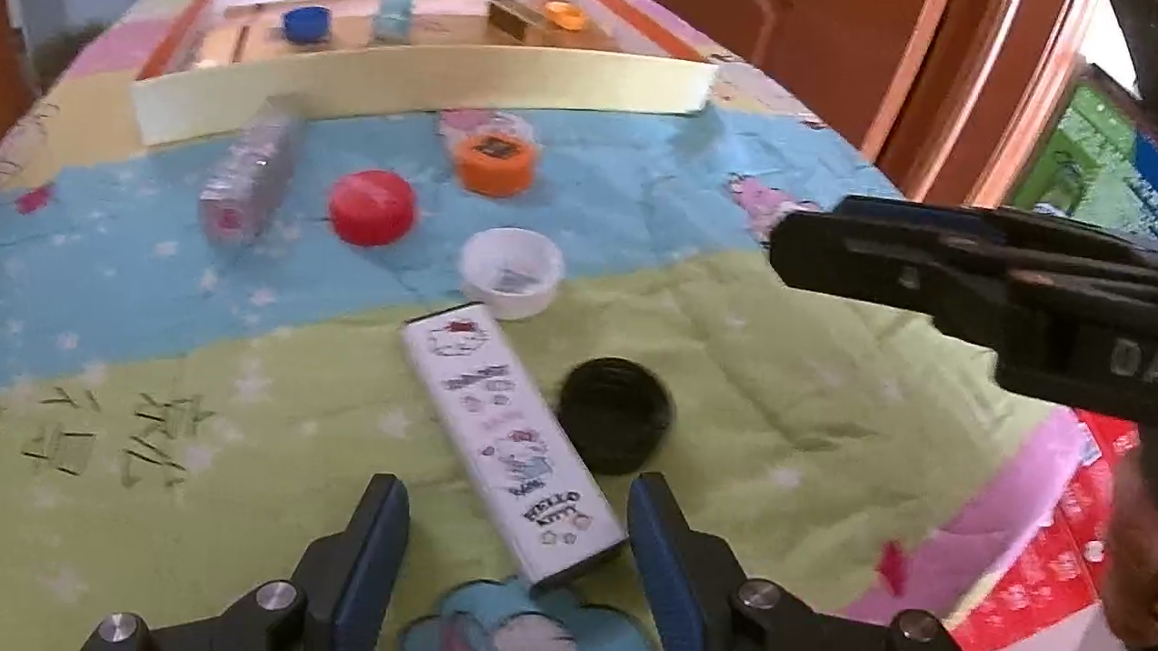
* **width of the orange cap at 494,165 in scene:** 3 centimeters
* **less depth (the red cap at 373,205 vs the blue cap at 307,25):** the red cap
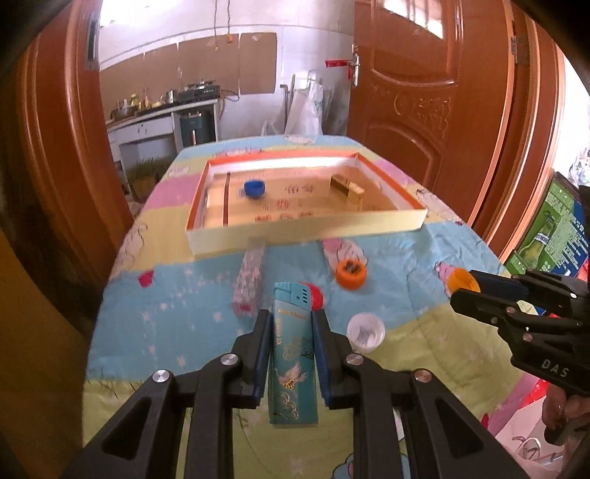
* **width of the labelled orange cap at 351,272 in scene:** 3 centimeters
* **less depth (the white cap at 365,330 vs the labelled orange cap at 351,272):** the white cap
